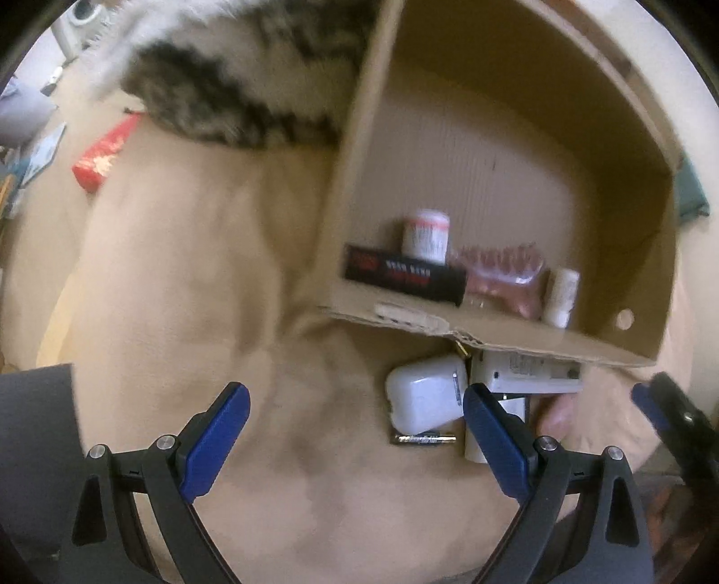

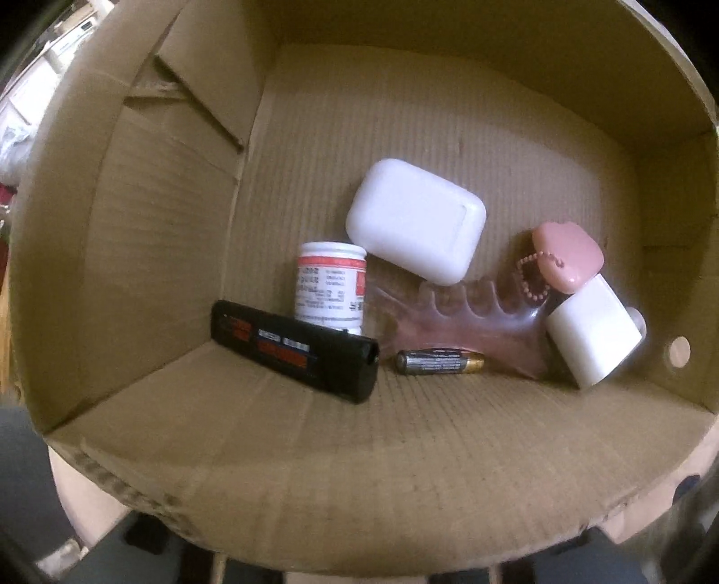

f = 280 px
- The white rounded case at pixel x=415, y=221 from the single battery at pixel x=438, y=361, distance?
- 5.8 cm
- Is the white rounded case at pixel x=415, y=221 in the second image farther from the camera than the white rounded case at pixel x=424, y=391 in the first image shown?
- No
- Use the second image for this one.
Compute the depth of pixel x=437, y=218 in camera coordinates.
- 10.0 cm
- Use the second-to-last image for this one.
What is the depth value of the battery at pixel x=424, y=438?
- 15.2 cm
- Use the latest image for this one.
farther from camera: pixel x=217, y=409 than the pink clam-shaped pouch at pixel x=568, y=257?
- No
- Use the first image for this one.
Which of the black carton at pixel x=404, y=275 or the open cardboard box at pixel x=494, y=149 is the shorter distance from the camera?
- The black carton
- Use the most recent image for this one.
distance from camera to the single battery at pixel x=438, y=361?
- 11.1 cm
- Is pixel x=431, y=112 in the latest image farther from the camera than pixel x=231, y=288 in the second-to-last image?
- No
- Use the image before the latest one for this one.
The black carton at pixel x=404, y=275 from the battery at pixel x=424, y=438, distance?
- 10.0 cm
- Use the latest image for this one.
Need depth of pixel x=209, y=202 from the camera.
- 9.6 cm
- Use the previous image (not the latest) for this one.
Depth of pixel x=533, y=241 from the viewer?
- 18.2 cm
